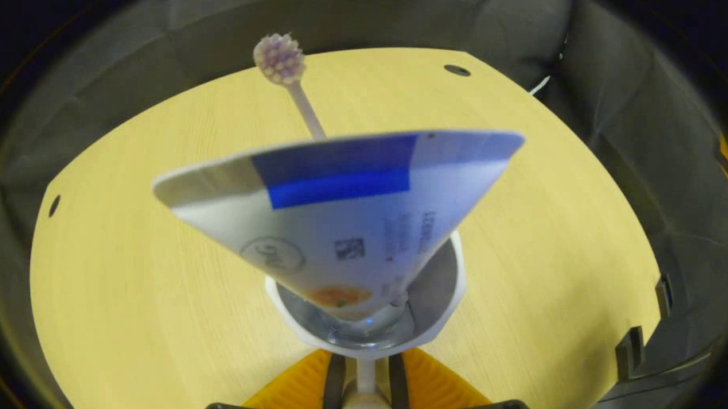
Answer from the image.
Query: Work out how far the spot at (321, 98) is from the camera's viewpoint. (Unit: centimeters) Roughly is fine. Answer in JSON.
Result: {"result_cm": 35}
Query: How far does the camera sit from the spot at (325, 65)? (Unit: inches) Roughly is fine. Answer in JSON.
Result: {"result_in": 17}
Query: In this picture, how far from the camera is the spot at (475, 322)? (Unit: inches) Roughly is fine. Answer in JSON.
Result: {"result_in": 7}
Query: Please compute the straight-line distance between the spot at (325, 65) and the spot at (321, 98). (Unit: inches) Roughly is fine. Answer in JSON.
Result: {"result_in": 6}
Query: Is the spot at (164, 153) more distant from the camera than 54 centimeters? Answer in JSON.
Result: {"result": false}
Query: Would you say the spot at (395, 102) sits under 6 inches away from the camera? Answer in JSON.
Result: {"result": false}
